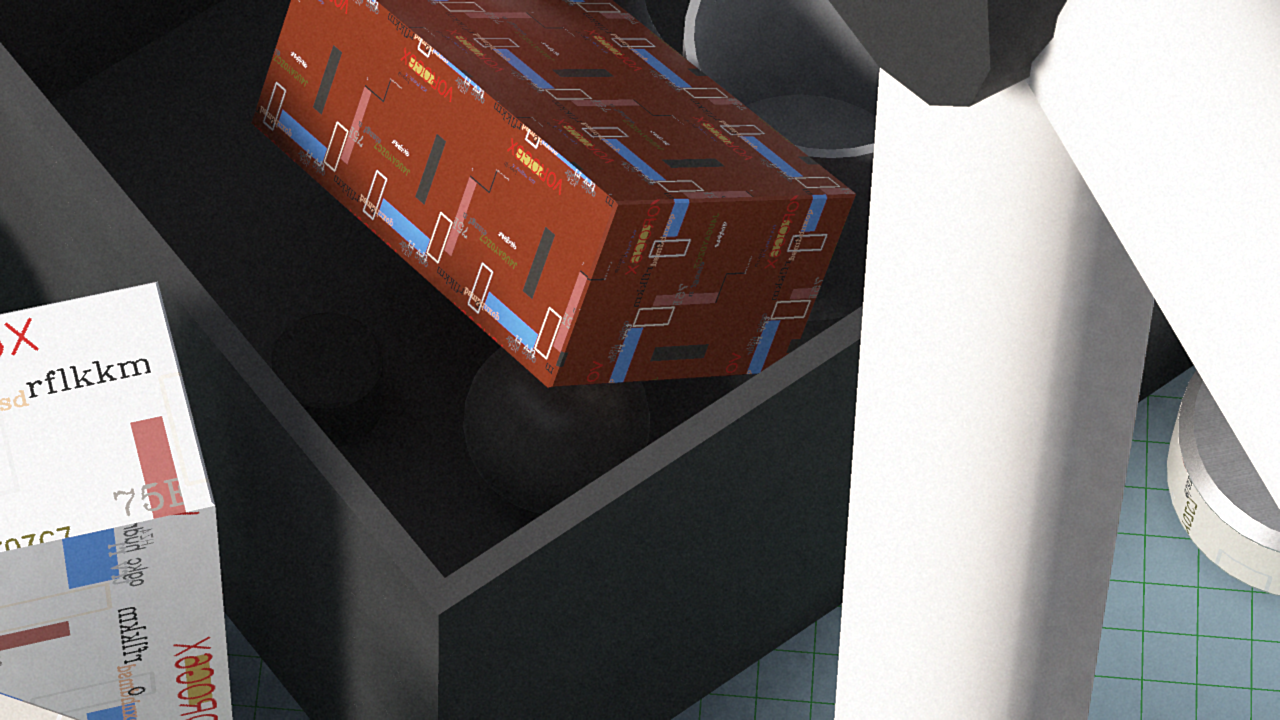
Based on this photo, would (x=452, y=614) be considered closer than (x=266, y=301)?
Yes

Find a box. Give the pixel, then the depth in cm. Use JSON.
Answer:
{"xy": [560, 181], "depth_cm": 134.9}

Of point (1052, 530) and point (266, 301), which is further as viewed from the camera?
point (266, 301)

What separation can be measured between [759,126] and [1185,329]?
2.279 ft

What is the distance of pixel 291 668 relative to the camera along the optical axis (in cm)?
142.7

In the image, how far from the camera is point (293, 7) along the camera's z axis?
143.5 cm

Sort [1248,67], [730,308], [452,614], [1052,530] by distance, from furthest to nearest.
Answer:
1. [730,308]
2. [452,614]
3. [1052,530]
4. [1248,67]

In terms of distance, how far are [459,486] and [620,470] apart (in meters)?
0.193

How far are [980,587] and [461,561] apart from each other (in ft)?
1.920

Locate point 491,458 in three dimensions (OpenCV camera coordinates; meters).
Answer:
(-0.045, 0.030, 1.443)

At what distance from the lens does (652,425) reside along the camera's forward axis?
58.79 inches

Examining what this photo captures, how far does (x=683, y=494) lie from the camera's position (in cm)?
131.9

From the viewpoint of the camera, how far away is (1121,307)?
2.716 feet

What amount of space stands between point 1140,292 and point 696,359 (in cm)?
56.3

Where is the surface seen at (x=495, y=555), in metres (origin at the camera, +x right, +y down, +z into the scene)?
(-0.039, 0.052, 1.280)

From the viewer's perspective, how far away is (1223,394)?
0.725m

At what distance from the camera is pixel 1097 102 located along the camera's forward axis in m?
0.724

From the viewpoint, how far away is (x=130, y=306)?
1270 millimetres
